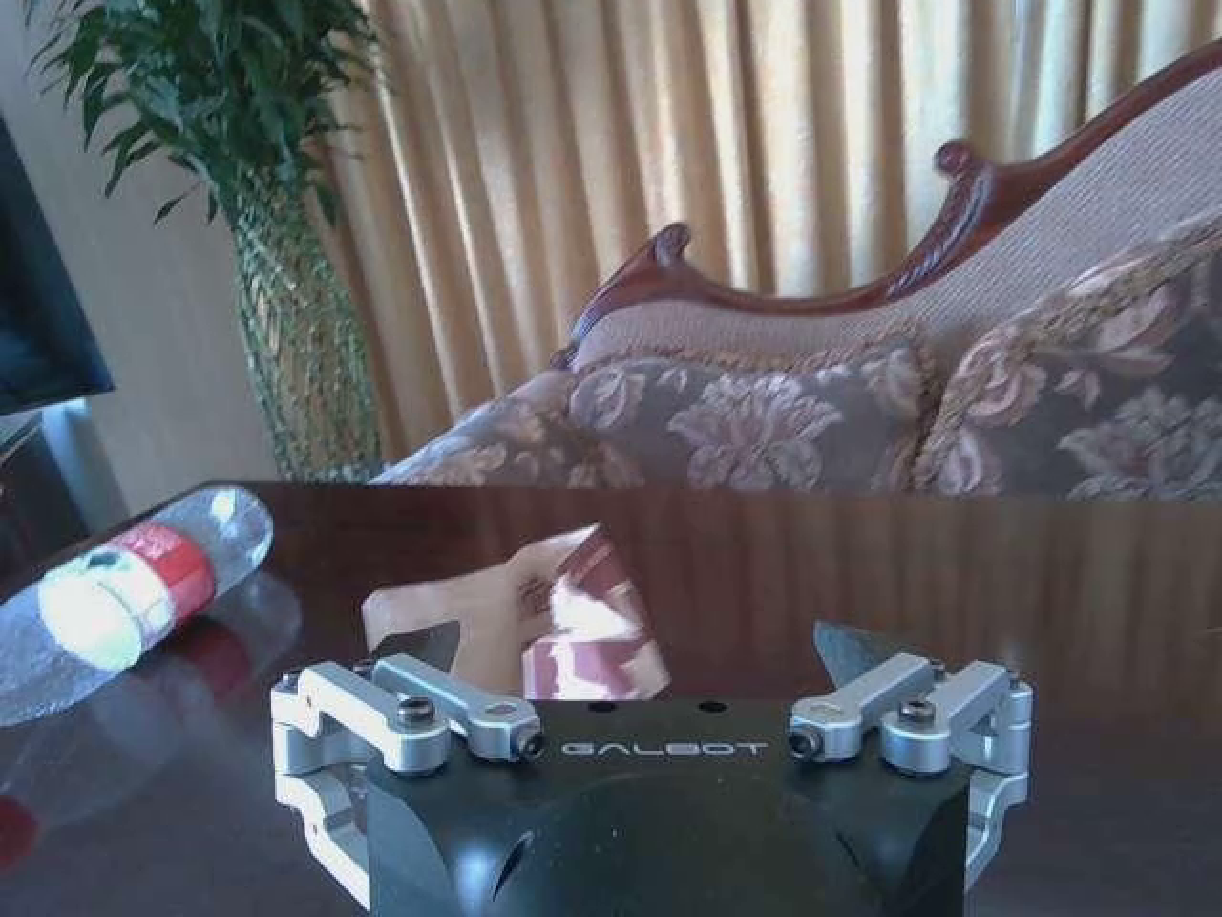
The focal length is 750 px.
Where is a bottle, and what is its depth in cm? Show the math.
Pixel: (134, 591)
Opposite edges: (90, 551), (153, 647)
Apparent size = √((153 − 90)² + (647 − 551)²) = 115 px
Actual size ≈ 6.0 cm
Distance from the camera = focal length × actual size ÷ apparent size = 750 × 6.0 ÷ 115 = 39.1 cm
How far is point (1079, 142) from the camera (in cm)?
131.7
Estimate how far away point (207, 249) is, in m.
2.609
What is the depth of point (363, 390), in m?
2.050
